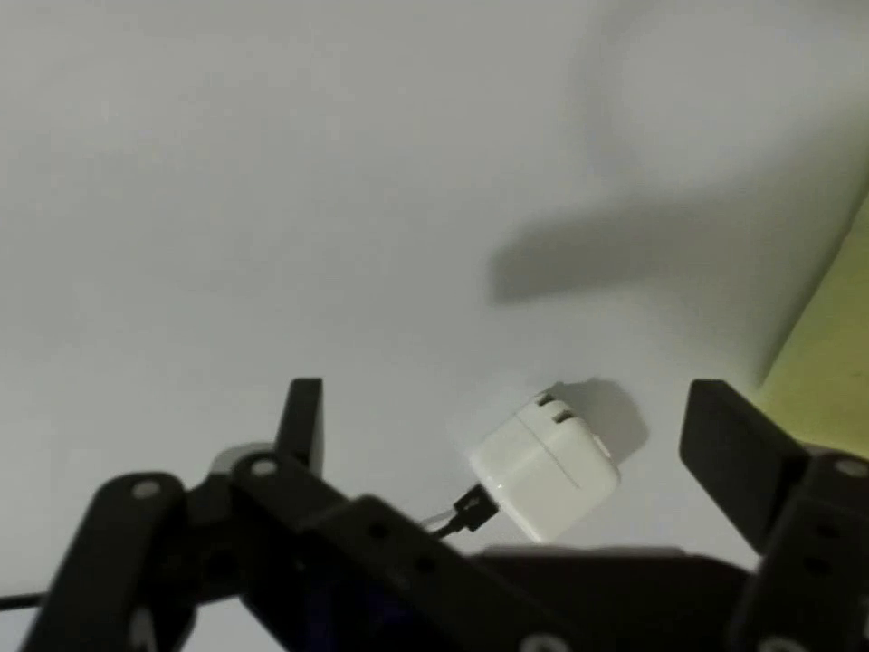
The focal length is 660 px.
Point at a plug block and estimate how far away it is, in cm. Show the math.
Pixel: (547, 465)
Opposite edges: (506, 421), (584, 516)
Size in pixels = √((584 − 506)² + (516 − 421)²) = 123 px
Actual size ≈ 5.0 cm
Distance = focal length × actual size ÷ size in pixels = 660 × 5.0 ÷ 123 = 26.8 cm
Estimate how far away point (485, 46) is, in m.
0.222
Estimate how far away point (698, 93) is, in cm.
25.3
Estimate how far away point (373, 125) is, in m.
0.220
